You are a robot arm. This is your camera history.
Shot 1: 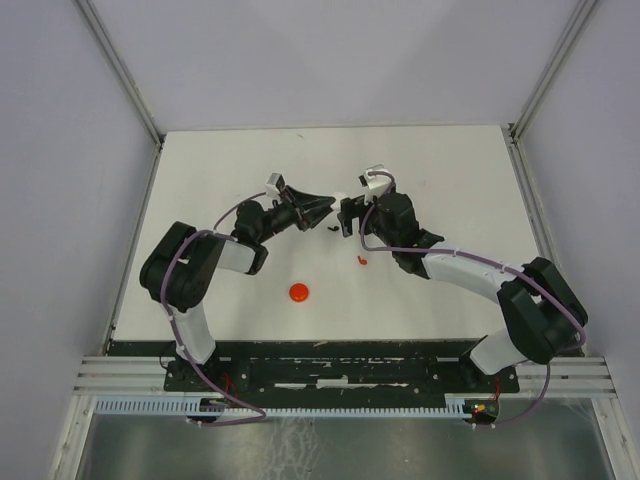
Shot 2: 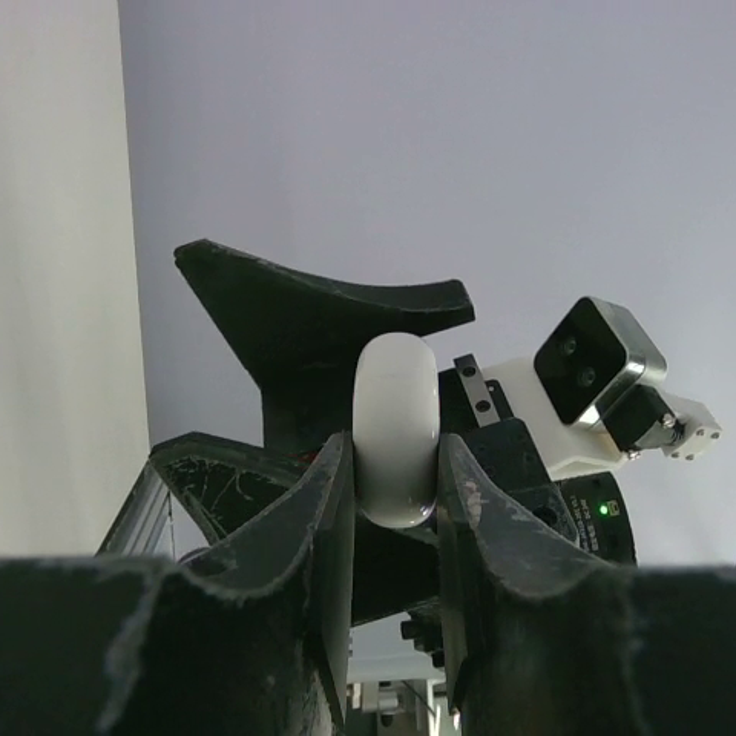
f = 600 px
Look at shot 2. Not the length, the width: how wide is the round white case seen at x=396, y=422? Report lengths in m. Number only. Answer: 0.020
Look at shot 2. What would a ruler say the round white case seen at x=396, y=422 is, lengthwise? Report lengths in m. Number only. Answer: 0.047
